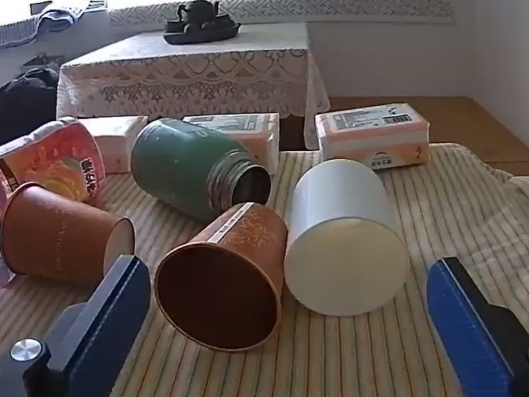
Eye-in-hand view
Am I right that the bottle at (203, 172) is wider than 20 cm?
no
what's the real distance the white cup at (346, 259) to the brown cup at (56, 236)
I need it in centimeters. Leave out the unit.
19.1
